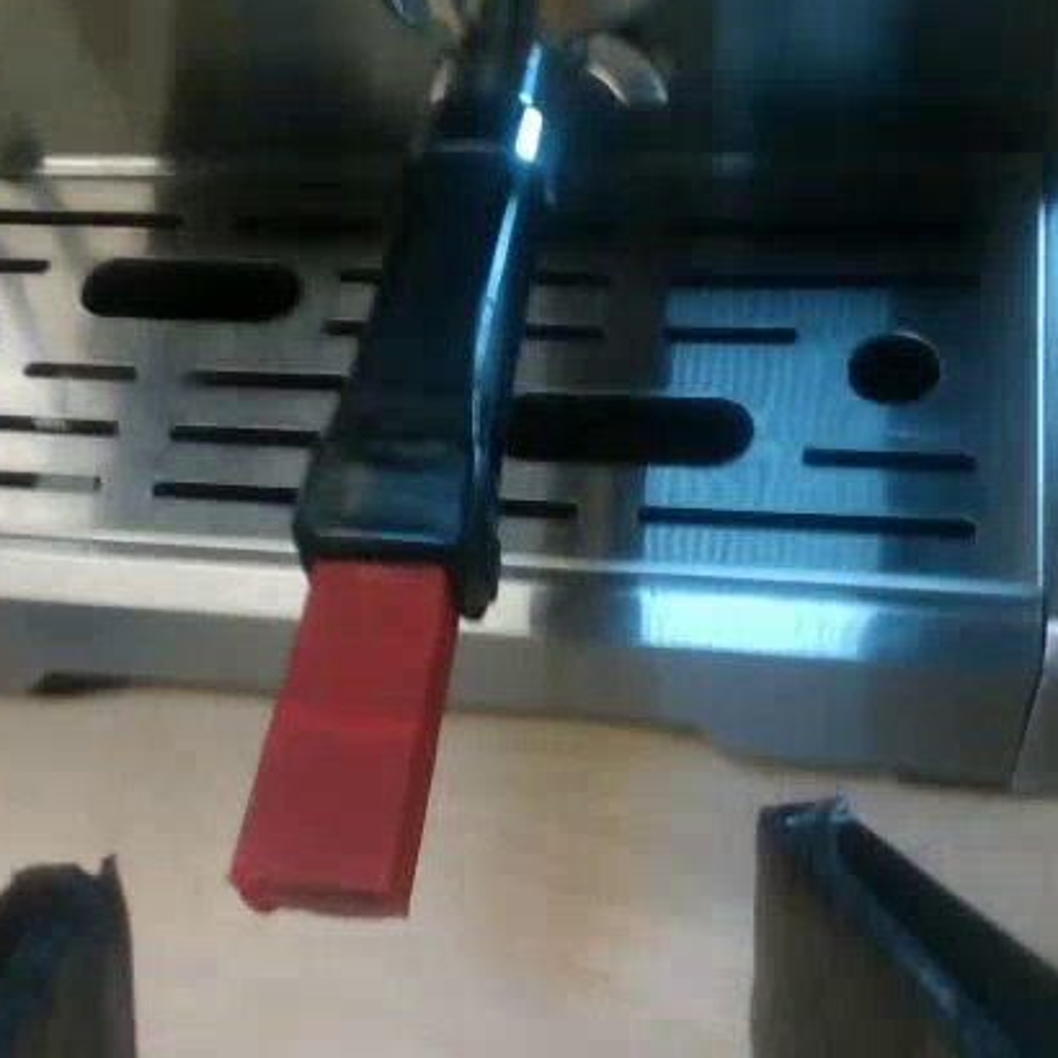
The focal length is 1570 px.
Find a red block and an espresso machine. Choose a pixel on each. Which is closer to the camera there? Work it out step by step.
Red block: at (344, 778), depth ≈ 20.0 cm
Espresso machine: at (677, 300), depth ≈ 35.6 cm
Comparison: 20.0 < 35.6
Closer: red block
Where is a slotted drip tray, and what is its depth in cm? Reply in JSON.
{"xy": [104, 359], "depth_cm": 37.9}
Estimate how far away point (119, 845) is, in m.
0.378
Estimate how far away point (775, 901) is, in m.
0.118
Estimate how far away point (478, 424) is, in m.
0.224
